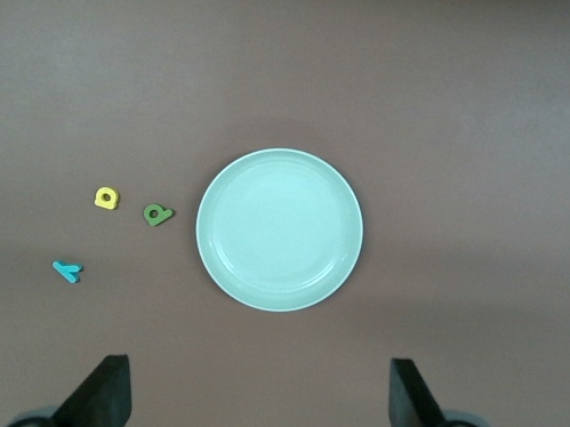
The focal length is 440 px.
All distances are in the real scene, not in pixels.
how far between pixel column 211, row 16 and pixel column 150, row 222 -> Taking depth into account, pixel column 211, row 16 and pixel column 150, row 222 are 26cm apart.
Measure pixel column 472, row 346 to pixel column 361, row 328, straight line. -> The vector from pixel column 472, row 346 to pixel column 361, row 328 has a length of 15cm.
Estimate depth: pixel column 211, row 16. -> Measured from the camera, pixel column 211, row 16 is 51cm away.
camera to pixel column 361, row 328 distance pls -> The camera is separated from pixel column 361, row 328 by 57cm.
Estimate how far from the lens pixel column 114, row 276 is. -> Pixel column 114, row 276 appears at a camera distance of 56cm.
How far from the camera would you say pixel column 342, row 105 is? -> The distance between the camera and pixel column 342, row 105 comes out to 53cm.
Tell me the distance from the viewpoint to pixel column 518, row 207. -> The depth at pixel column 518, row 207 is 55cm.
